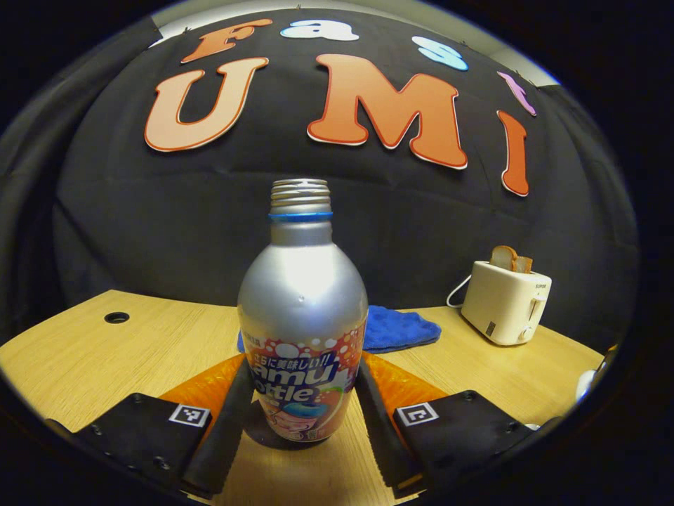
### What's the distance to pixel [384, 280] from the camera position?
Approximately 18.3 in.

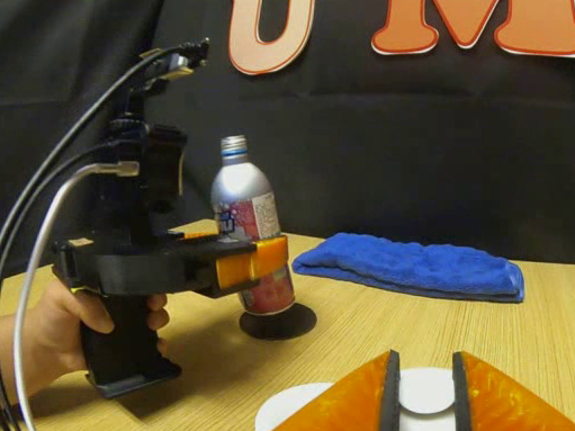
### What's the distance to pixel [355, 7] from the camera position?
Approximately 22.2 in.

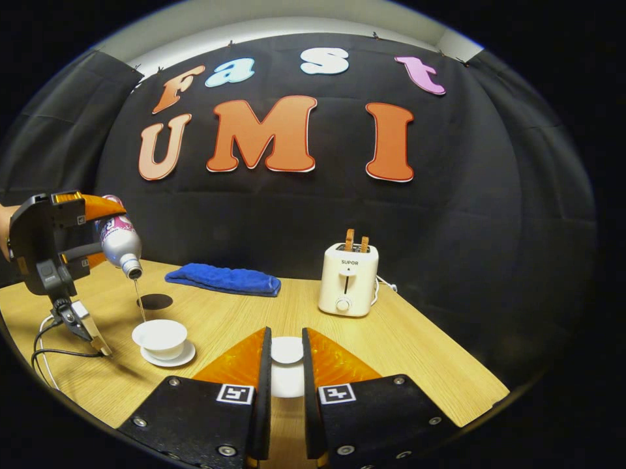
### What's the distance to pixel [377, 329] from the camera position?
Approximately 14.6 in.

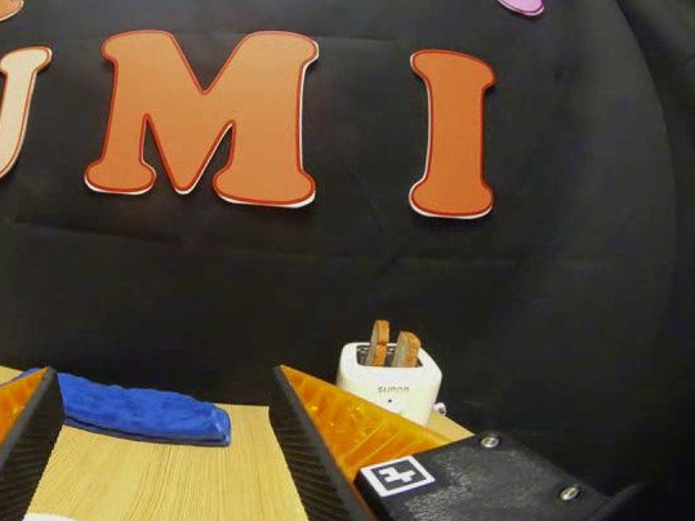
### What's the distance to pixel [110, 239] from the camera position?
Approximately 22.1 in.

